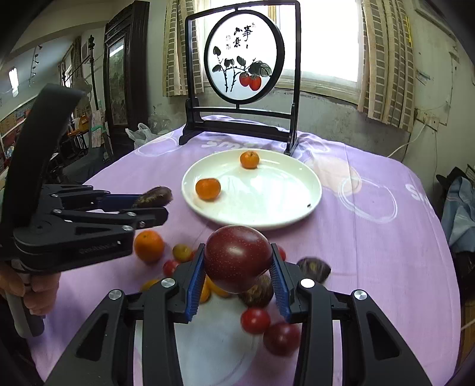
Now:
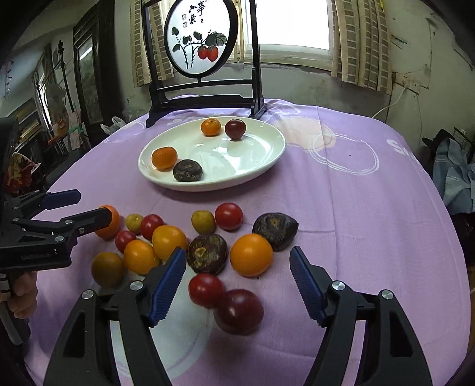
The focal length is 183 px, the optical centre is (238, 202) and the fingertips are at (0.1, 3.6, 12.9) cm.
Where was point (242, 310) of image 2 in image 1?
[290, 338]
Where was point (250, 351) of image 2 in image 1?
[286, 369]
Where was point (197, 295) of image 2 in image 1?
[249, 326]
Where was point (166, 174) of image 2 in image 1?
[210, 205]
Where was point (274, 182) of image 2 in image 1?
[310, 226]
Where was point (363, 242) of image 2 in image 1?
[378, 285]
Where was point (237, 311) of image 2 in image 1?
[286, 338]
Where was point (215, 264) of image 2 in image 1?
[264, 300]
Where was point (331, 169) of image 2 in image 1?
[357, 216]
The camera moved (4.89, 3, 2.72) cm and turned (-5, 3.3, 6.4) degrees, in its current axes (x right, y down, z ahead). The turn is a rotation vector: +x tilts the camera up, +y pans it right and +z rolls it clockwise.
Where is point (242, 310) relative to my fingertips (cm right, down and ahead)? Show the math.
Match in image 1: (290, 338)
Lens distortion: too large to triangulate
Depth by eye: about 11.2 cm
Right of the camera: about 0.3 cm
Down from the camera: about 7.5 cm
Offset = (right, down, depth) - fingertips = (0.3, 7.5, 11.2) - (0.1, 3.6, 12.9) = (0.2, 3.9, -1.7) cm
Between the fingers? no
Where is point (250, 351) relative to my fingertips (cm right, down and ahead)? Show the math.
Match in image 1: (286, 369)
Lens distortion: too large to triangulate
Depth by eye: about 11.2 cm
Right of the camera: about 1.0 cm
Down from the camera: about 12.1 cm
Offset = (right, down, depth) - fingertips = (1.0, 12.1, 11.2) - (0.1, 3.6, 12.9) = (0.9, 8.5, -1.7) cm
Between the fingers? no
